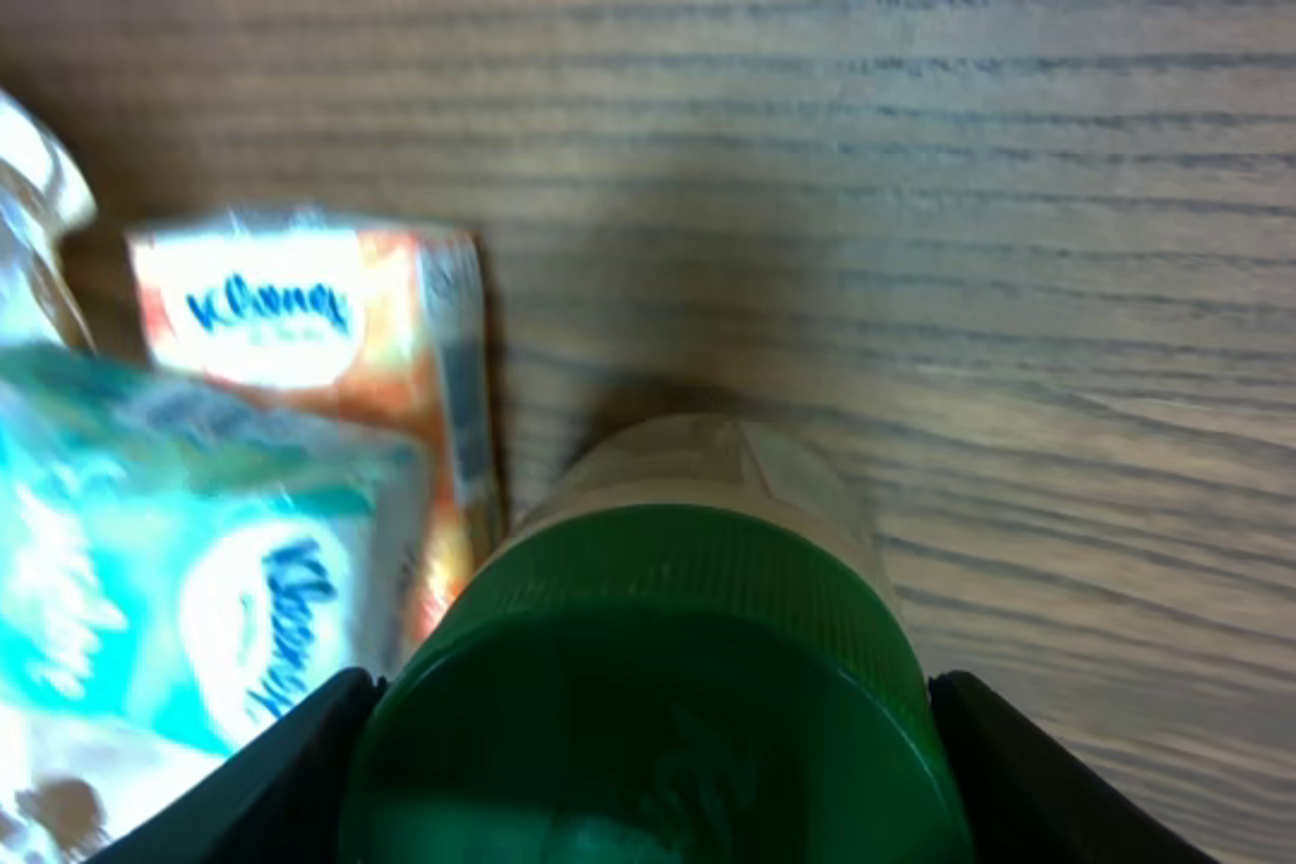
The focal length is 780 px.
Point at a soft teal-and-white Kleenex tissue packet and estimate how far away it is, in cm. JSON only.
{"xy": [169, 531], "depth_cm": 10.3}
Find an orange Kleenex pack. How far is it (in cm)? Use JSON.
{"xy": [308, 303], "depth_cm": 12.9}
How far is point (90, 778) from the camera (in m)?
0.155
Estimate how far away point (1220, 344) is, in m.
0.142
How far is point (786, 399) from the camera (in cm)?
15.1
